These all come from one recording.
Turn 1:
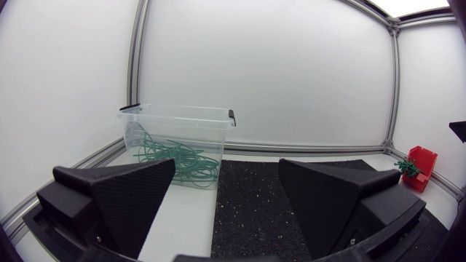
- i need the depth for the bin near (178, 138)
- Around 33 cm.
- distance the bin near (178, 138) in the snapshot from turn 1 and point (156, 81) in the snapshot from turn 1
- Somewhere around 37 cm.
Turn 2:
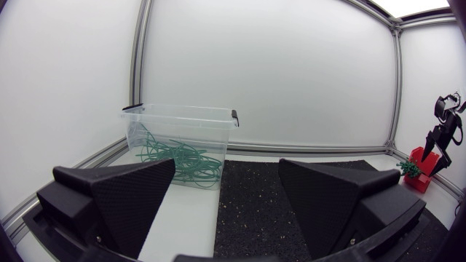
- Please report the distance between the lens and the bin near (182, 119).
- 32 cm.
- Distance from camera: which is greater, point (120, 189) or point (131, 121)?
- Point (131, 121) is further.
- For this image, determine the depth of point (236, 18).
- Roughly 55 cm.
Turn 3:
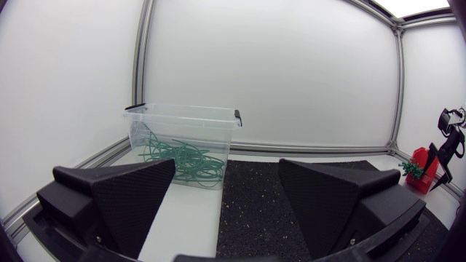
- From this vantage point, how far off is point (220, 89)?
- 61 cm, roughly.
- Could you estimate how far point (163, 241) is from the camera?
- 20 cm, roughly.
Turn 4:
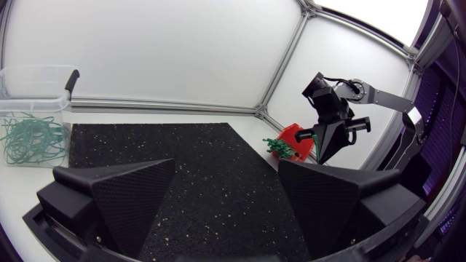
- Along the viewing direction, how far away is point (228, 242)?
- I'd say 26 cm.
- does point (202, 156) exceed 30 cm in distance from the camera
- Yes.
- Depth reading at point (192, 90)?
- Looks like 68 cm.
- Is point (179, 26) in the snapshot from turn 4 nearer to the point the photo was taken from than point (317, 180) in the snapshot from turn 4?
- No.
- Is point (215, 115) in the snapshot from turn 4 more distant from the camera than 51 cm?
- Yes.
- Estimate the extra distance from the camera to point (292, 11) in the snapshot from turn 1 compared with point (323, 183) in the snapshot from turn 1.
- Depth difference is 47 cm.
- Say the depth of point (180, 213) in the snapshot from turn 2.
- The camera is 28 cm from point (180, 213) in the snapshot from turn 2.
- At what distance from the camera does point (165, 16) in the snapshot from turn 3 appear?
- That's 55 cm.
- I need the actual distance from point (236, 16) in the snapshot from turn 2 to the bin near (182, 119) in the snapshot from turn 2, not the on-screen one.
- Just about 48 cm.
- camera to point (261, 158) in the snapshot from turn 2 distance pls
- Roughly 57 cm.
